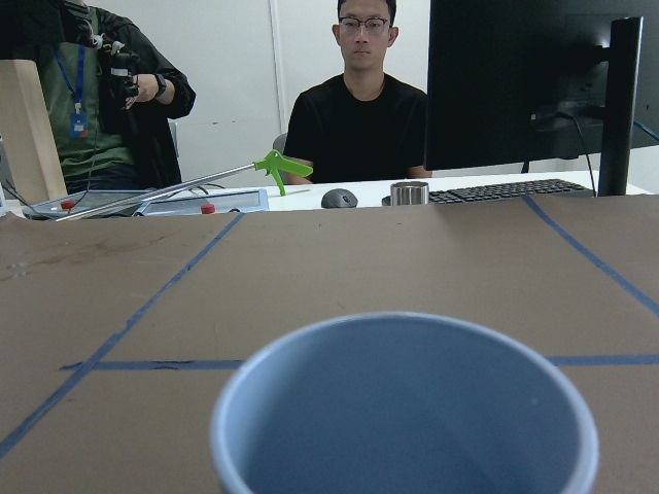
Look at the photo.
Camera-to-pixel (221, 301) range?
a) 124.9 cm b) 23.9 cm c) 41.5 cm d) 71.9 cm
c)
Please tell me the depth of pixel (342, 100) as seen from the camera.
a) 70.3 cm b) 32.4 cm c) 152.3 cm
c)
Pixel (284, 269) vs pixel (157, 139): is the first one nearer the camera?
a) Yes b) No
a)
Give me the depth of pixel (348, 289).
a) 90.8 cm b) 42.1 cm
b)
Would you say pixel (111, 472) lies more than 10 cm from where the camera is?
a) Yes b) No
a)
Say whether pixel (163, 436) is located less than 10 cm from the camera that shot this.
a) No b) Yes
a)
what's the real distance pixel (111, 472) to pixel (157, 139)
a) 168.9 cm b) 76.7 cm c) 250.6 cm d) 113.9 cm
a)
